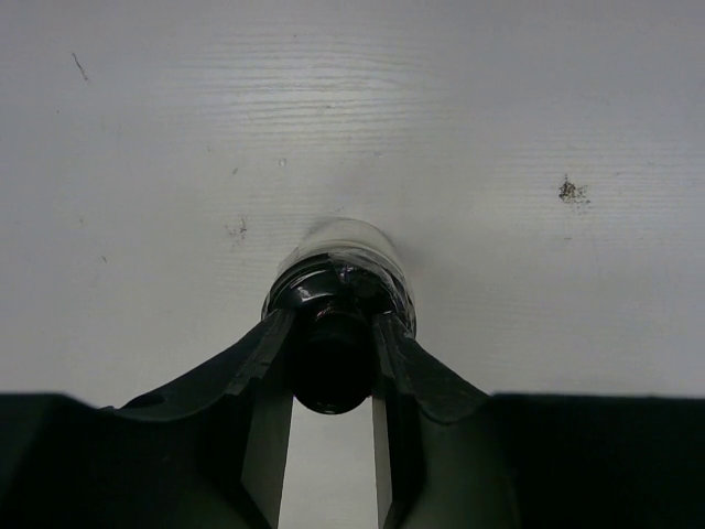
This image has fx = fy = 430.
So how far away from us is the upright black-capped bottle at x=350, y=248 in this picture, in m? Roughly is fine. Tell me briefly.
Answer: Its depth is about 0.18 meters.
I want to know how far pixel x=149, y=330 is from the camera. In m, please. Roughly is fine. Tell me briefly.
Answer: 0.28 meters, roughly.
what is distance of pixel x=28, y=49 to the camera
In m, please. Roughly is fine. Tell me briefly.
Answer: Around 0.25 meters.
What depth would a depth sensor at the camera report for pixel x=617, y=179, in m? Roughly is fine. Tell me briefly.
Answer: 0.24 meters from the camera.
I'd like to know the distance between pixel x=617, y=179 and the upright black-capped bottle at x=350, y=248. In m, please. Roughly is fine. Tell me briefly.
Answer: Close to 0.17 meters.
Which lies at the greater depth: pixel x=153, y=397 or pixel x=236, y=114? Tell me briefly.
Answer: It's pixel x=236, y=114.
